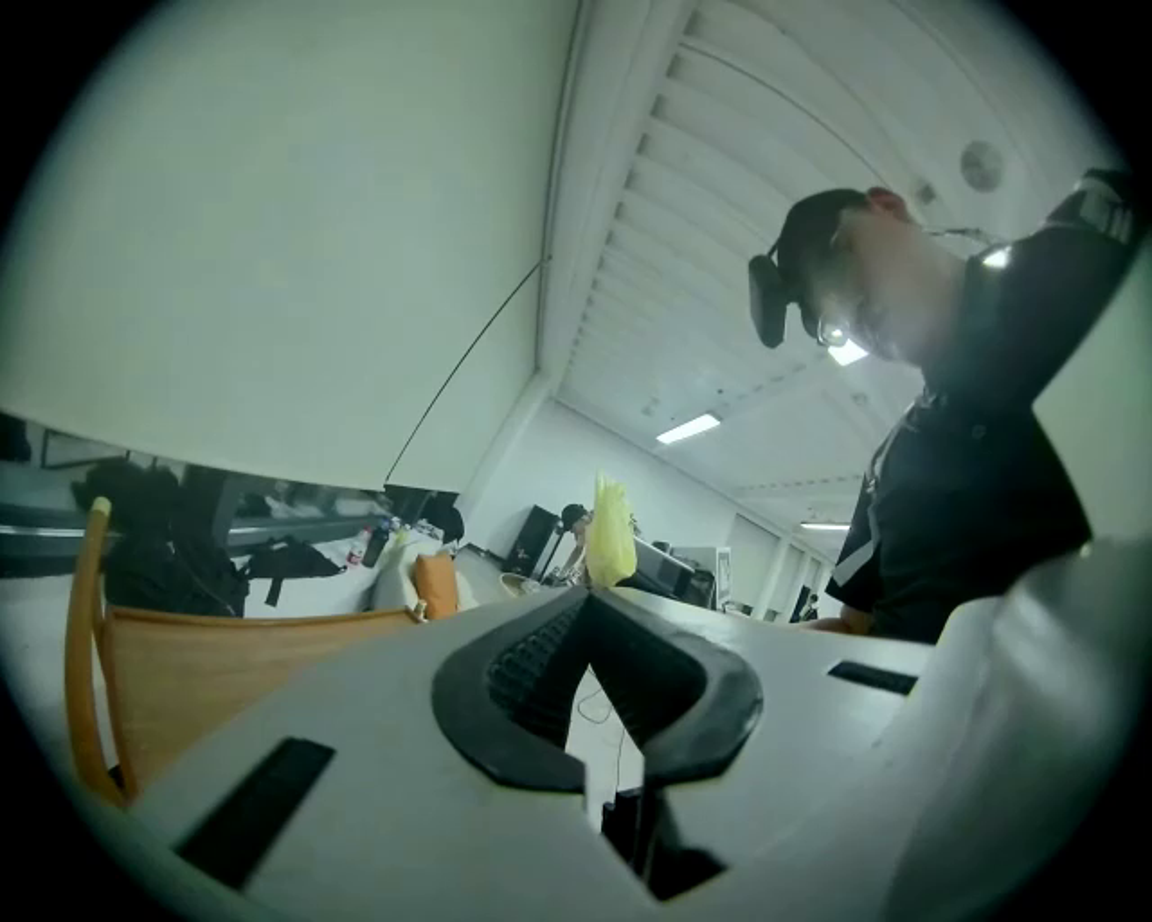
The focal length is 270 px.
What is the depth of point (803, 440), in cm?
251.4
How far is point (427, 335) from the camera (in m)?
1.030
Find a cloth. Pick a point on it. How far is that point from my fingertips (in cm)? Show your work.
Where the fingertips would meet: at (599, 581), depth ≈ 11.0 cm
Cloth: at (612, 532), depth ≈ 18.6 cm
Ahead = object depth - fingertip depth = 18.6 - 11.0 = 7.6 cm
Right of the fingertips ≈ 1.4 cm
Down from the fingertips ≈ 0.0 cm
Distance = sqrt(ahead^2 + right^2 + down^2) = sqrt(7.6^2 + 1.4^2 + 0.0^2) = 7.7 cm
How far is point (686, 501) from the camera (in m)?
4.350
